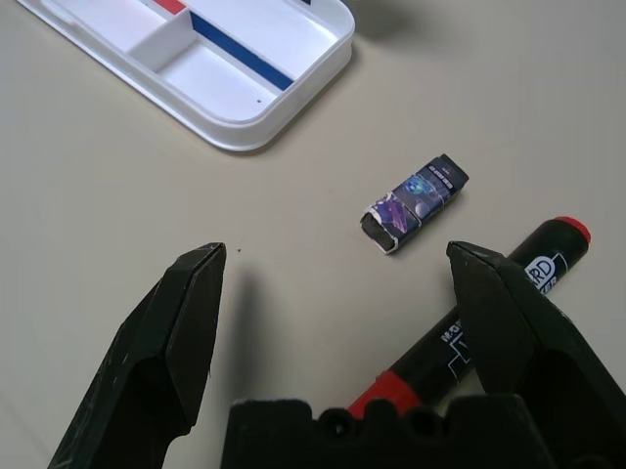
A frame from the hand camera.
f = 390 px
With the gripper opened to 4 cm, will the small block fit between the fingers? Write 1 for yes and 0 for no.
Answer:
1
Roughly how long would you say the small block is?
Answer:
Approx. 4.5 cm
